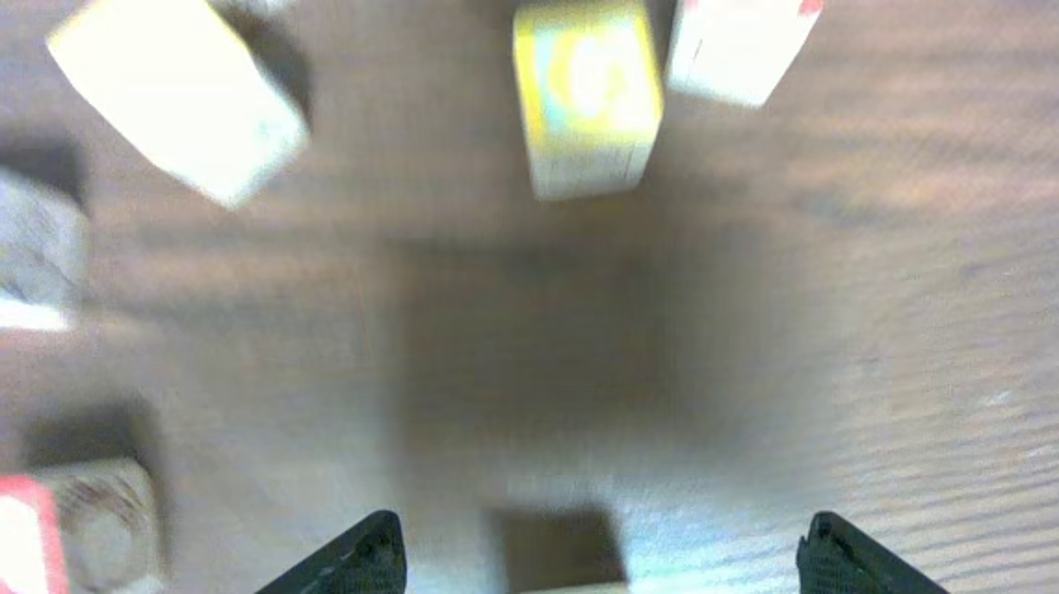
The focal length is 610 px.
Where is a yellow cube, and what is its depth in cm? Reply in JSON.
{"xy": [588, 77], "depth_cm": 13.4}
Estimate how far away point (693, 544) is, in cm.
15.5
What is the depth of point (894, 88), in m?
0.17
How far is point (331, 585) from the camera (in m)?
0.07
